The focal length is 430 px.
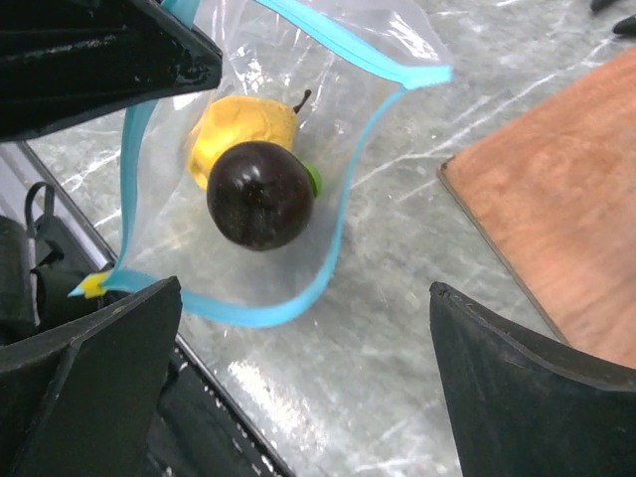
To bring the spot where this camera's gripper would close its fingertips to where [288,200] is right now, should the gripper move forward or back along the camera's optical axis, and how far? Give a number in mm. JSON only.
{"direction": "forward", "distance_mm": 96}

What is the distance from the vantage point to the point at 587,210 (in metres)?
0.28

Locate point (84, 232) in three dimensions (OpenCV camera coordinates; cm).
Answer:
(-20.6, -0.6, 37.9)

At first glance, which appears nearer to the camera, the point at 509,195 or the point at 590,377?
the point at 590,377

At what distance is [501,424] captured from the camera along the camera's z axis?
0.293ft

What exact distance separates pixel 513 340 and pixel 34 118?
0.14m

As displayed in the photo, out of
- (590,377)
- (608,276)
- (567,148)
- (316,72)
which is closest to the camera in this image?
(590,377)

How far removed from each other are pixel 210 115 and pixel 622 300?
28.4 cm

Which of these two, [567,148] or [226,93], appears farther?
[226,93]

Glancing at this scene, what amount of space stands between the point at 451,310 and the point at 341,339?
18.9 centimetres

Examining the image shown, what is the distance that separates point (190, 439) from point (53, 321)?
125mm

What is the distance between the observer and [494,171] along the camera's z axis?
11.70 inches

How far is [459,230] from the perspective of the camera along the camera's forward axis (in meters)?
0.30

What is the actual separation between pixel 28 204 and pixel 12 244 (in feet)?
0.56

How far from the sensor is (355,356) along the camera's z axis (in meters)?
0.30

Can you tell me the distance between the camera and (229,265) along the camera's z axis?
1.113 feet

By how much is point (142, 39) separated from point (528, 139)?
25.8 cm

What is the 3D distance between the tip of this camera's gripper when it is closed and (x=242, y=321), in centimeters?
18.6

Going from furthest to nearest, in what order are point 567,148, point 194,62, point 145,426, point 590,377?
point 567,148 > point 194,62 > point 145,426 > point 590,377

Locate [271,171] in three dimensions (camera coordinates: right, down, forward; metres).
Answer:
(-0.026, -0.038, 0.242)

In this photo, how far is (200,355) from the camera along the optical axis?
324mm

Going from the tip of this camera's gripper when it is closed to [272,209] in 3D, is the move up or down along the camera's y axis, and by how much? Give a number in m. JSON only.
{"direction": "up", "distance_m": 0.035}

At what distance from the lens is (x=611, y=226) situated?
0.27 metres

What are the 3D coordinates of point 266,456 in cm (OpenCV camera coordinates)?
(-3.5, 14.9, 29.3)

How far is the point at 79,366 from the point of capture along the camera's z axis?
0.09m

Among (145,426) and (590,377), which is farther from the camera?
(145,426)

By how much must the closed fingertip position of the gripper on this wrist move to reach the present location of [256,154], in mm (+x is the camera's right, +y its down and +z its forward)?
(-29, -66, 96)
